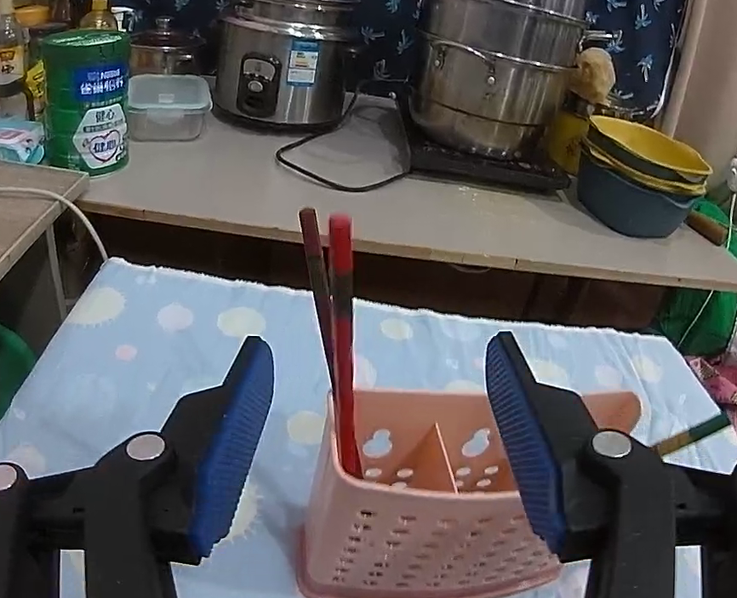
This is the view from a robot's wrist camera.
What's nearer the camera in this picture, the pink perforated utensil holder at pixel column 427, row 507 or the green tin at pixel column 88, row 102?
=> The pink perforated utensil holder
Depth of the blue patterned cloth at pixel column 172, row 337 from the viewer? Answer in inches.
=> 17.8 in
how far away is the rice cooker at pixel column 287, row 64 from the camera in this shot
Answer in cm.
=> 78.0 cm
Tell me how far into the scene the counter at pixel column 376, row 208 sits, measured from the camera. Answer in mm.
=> 704 mm
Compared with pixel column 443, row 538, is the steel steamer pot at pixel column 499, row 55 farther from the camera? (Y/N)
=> Y
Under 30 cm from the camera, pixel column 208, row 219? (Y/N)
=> N
